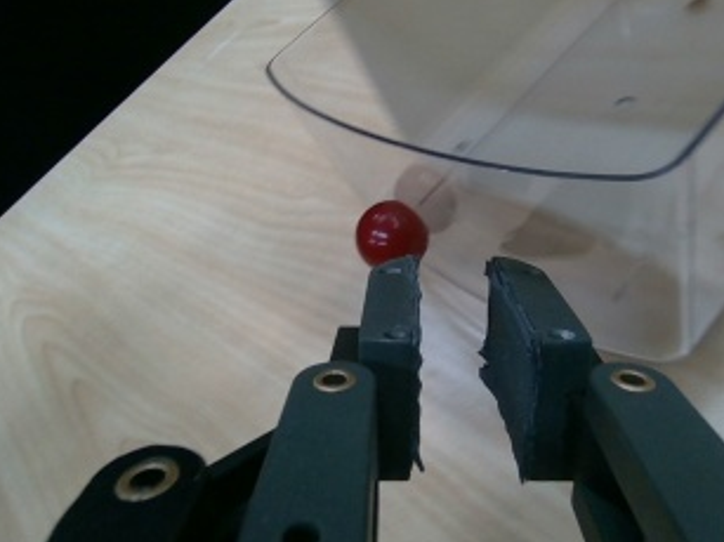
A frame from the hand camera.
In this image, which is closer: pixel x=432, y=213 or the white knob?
white knob not visible
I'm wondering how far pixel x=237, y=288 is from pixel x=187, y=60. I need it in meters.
0.312
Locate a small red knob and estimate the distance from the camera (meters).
x=392, y=234, 0.160 metres
